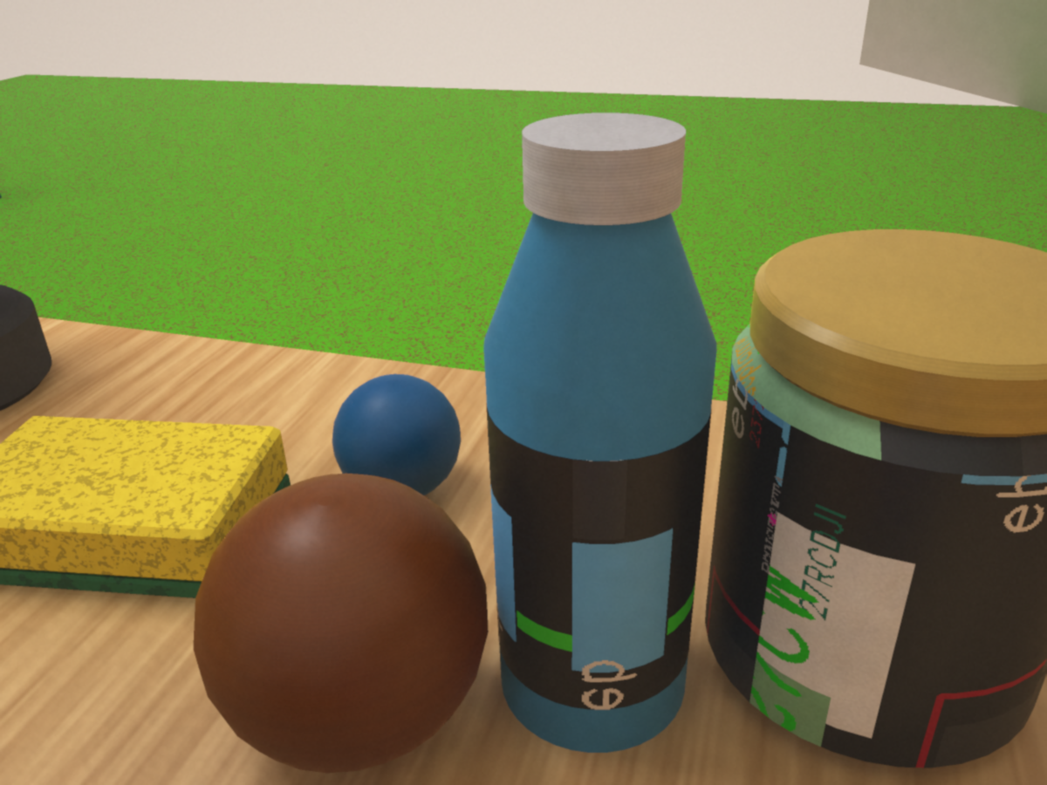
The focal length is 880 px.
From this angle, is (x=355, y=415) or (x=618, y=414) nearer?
(x=618, y=414)

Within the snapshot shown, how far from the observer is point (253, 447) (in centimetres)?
28.4

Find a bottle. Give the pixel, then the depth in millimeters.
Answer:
[598,435], 165 millimeters

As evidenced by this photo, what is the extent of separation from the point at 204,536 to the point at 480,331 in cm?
180.8

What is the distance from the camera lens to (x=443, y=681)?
0.602 feet

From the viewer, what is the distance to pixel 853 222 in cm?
264.9

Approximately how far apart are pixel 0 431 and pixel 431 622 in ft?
0.83

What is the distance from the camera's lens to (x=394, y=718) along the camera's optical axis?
17.9 centimetres

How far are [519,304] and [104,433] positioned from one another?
0.19m

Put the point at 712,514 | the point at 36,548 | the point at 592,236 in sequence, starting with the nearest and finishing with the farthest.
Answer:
the point at 592,236, the point at 36,548, the point at 712,514

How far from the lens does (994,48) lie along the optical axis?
407.5 cm

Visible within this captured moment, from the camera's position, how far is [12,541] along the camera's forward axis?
0.26 meters

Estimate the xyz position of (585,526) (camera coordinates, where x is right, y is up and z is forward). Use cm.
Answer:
(1.3, -2.7, 17.6)

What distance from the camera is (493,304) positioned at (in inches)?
85.83

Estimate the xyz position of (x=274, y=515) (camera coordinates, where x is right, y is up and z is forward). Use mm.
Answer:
(-53, -26, 187)

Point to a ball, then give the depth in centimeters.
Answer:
[340,623], 17.2 centimeters

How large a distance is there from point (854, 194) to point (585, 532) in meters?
3.00

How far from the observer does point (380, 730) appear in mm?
178

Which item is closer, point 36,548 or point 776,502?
point 776,502
